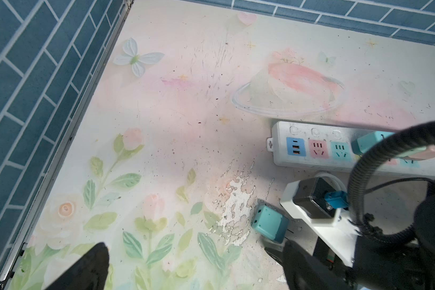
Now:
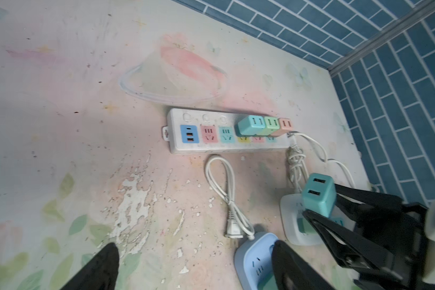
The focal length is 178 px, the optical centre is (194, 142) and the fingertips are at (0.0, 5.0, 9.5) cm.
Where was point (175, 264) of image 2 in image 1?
[272, 269]
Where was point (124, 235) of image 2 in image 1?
[228, 227]
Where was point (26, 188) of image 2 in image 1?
[167, 174]
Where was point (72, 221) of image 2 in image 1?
[193, 204]
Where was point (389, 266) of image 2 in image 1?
out of view
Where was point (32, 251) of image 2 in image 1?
[169, 218]
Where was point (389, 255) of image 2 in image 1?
out of view
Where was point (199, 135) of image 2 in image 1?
[307, 149]
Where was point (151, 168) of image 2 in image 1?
[254, 174]
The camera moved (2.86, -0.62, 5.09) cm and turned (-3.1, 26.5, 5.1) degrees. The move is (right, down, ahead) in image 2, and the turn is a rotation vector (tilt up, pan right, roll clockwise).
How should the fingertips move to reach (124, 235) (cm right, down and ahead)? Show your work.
Same point in image 1: (228, 227)
Lens distortion: small
With the camera's turn undone = (228, 227) rotated by (3.1, -26.5, -5.1) degrees = (151, 217)
Shift in x = 151 - 124 = 27 px
Pixels from centre = 151 - 194 = -43 px
Depth = (focal length × move right - pixels from centre × move ahead) / shift = (178 × 2.86 - (-43) × 5.09) / 27 = (509.08 - (-218.87)) / 27 = 727.95 / 27 = 27.0 cm
Right of the camera ≈ -10.7 cm
Down from the camera ≈ 13.1 cm
From the fingertips = (right, down, depth) - fingertips = (-10.7, 13.1, 27.0) - (0.0, 5.0, 9.5) = (-10.7, 8.1, 17.5) cm
Is that point where the fingertips would close? no
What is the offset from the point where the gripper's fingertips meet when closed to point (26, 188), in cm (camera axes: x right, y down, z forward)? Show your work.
Same point in image 1: (167, 174)
Lens distortion: small
With the camera's turn undone = (167, 174) rotated by (3.1, -26.5, -5.1) degrees = (73, 176)
Shift in x = 73 - 26 = 47 px
Pixels from centre = 73 - 194 = -121 px
Depth = (focal length × move right - pixels from centre × move ahead) / shift = (178 × 2.86 - (-121) × 5.09) / 47 = (509.08 - (-615.89)) / 47 = 1124.97 / 47 = 23.9 cm
Right of the camera ≈ -22.6 cm
Down from the camera ≈ 5.7 cm
From the fingertips = (right, down, depth) - fingertips = (-22.6, 5.7, 23.9) - (0.0, 5.0, 9.5) = (-22.6, 0.7, 14.4) cm
Is that point where the fingertips would close? no
